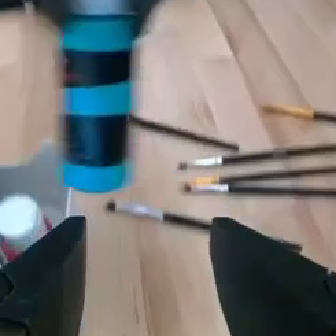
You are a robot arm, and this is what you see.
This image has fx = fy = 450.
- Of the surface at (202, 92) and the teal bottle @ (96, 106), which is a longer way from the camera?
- The surface at (202, 92)
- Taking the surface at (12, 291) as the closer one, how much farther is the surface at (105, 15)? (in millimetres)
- 99 mm
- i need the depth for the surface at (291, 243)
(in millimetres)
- 348 mm
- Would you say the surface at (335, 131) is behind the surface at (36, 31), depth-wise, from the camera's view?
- No
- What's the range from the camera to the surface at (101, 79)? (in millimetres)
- 174 mm
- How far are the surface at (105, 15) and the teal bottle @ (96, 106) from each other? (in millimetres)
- 35 mm
